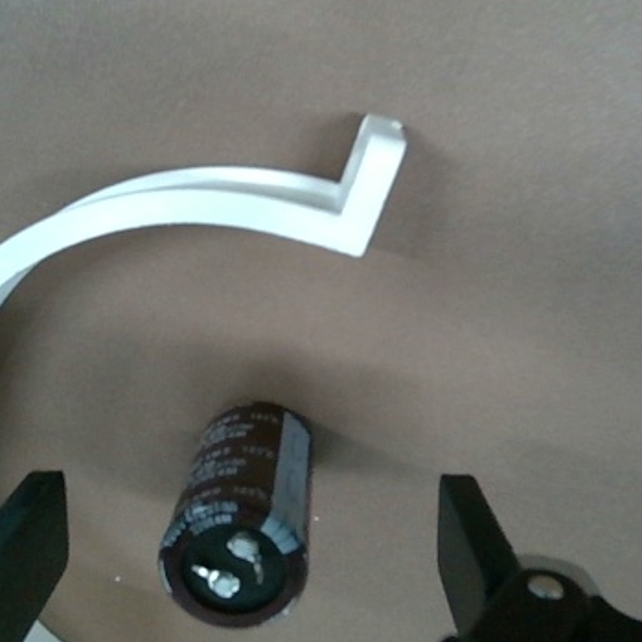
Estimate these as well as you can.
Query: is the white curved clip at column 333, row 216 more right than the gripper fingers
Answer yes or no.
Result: yes
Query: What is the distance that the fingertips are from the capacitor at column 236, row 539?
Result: 0.026 metres
